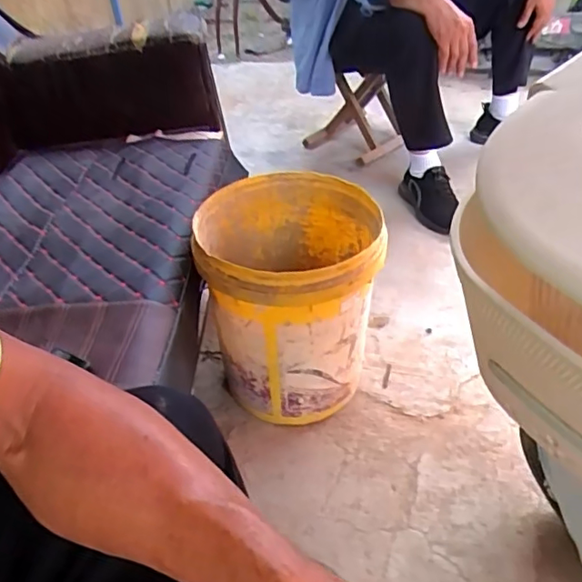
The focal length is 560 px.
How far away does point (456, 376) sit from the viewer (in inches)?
43.58

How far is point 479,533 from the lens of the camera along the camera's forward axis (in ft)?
2.848

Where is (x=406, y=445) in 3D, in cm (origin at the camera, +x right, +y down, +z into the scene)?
(20.5, 27.3, 99.9)

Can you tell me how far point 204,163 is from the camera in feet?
3.829

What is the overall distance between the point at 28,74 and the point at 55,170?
25.0 cm

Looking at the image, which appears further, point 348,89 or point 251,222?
point 348,89

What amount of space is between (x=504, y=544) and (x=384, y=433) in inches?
10.23

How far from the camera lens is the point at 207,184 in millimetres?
1094

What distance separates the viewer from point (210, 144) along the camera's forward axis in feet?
3.960

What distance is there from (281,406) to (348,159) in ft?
3.403

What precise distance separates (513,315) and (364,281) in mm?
536

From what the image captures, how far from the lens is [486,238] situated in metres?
0.334

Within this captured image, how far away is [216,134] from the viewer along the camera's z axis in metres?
1.266

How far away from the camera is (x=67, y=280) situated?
889mm

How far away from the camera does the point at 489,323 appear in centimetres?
35.6

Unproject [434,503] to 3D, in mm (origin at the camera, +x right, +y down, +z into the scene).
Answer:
(230, 342, 908)

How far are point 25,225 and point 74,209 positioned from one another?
0.090 metres

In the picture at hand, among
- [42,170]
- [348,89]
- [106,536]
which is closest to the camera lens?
[106,536]

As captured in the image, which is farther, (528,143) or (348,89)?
(348,89)

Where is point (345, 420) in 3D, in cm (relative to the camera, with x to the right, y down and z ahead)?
(10.0, 23.9, 104.0)

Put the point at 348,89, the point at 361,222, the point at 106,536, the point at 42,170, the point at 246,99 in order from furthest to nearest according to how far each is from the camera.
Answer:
1. the point at 246,99
2. the point at 348,89
3. the point at 42,170
4. the point at 361,222
5. the point at 106,536

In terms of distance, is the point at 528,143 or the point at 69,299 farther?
the point at 69,299

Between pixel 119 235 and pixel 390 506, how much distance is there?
640mm
